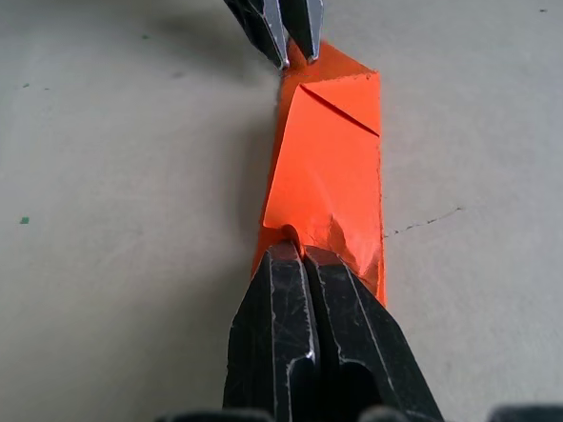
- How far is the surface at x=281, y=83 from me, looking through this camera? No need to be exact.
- About 6in
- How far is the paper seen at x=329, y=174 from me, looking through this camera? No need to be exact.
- About 5in
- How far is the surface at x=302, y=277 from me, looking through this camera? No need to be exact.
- About 3in
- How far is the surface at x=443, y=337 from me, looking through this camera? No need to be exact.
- About 4in
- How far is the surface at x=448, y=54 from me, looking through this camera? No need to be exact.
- About 7in
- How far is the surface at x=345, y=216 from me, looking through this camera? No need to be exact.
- About 5in
